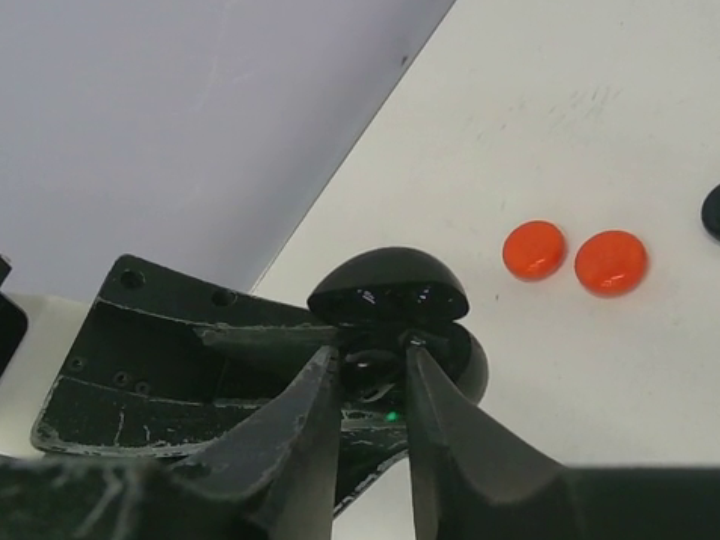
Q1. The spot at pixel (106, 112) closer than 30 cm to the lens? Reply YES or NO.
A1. NO

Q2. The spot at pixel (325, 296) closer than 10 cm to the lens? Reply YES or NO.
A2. NO

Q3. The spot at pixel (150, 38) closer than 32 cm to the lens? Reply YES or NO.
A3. NO

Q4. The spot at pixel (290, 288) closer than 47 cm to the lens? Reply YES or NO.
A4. NO

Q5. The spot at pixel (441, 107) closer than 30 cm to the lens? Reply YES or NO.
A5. NO

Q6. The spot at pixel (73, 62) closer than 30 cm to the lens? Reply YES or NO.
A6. NO

